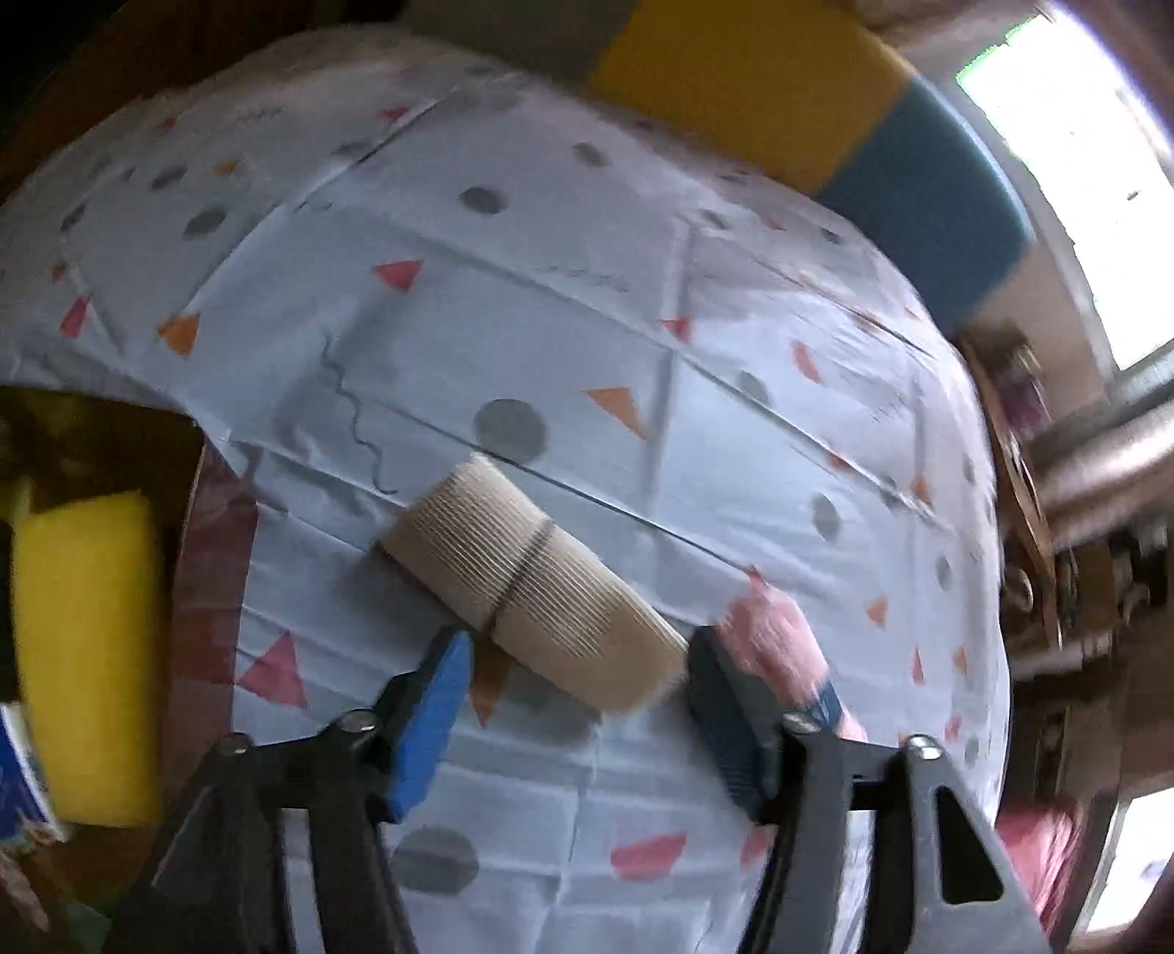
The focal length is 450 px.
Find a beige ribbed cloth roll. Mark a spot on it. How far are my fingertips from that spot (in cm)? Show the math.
Where the fingertips would meet: at (575, 629), depth ≈ 13.1 cm
Beige ribbed cloth roll: at (475, 541), depth ≈ 12.9 cm
Forward = object depth - fingertip depth = 12.9 - 13.1 = -0.2 cm
Right of the fingertips ≈ -2.9 cm
Down from the fingertips ≈ -2.6 cm
Straight-line distance = √(forward² + right² + down²) = √((-0.2)² + (-2.9)² + (-2.6)²) = 3.9 cm
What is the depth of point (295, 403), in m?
0.148
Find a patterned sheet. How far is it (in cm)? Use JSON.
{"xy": [376, 253], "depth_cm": 18.5}
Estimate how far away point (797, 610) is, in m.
0.174
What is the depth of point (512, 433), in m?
0.183
